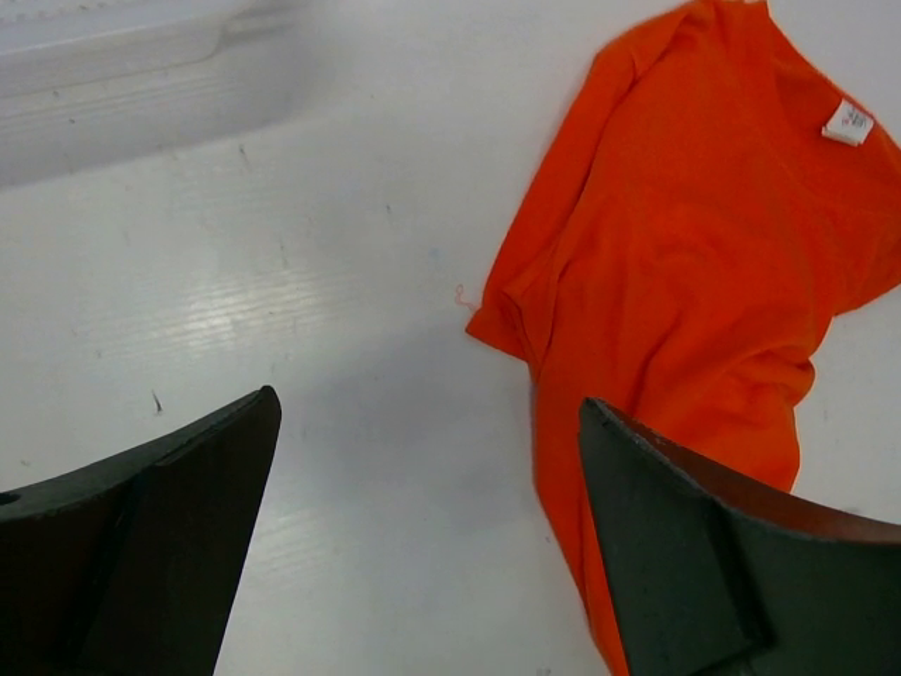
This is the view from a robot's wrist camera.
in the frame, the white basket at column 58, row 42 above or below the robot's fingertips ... above
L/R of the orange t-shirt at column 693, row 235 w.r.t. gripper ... right
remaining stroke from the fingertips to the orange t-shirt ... 18.6 centimeters
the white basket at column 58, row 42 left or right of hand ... left
